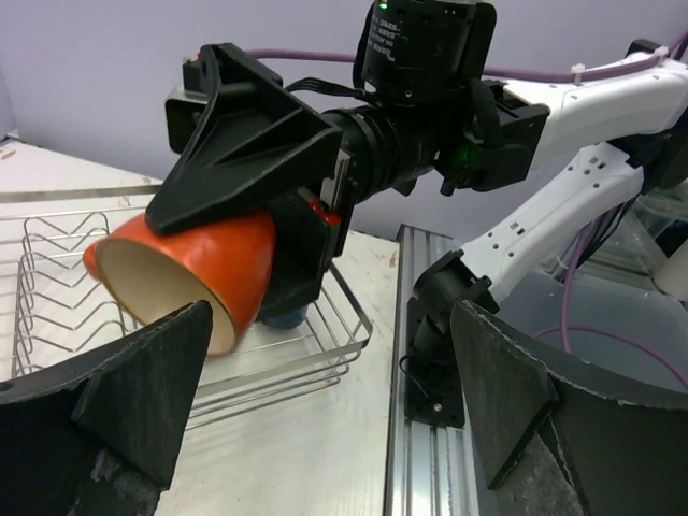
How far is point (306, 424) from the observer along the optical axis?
444 millimetres

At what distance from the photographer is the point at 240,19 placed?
615 mm

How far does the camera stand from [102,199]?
2.140ft

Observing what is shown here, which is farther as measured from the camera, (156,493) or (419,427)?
(419,427)

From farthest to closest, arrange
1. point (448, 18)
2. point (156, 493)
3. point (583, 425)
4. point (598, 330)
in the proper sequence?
point (598, 330), point (448, 18), point (156, 493), point (583, 425)

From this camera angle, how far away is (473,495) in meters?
0.419

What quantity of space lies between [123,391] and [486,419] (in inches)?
3.48

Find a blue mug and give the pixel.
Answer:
[284,320]

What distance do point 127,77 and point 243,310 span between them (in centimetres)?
70.1

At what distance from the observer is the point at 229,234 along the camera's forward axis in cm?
15.2

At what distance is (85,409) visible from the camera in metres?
0.077

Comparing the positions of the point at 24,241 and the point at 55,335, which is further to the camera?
the point at 24,241

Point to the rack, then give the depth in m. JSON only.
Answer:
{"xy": [65, 269], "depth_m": 0.525}

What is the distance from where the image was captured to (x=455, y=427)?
471mm

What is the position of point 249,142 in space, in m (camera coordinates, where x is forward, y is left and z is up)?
(0.168, 0.041, 0.048)

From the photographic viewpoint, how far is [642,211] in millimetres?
1013

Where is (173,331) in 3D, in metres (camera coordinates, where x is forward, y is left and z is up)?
(0.117, 0.050, -0.020)

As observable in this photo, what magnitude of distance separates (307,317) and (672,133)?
44.0cm

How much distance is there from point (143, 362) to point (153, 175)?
2.555 feet
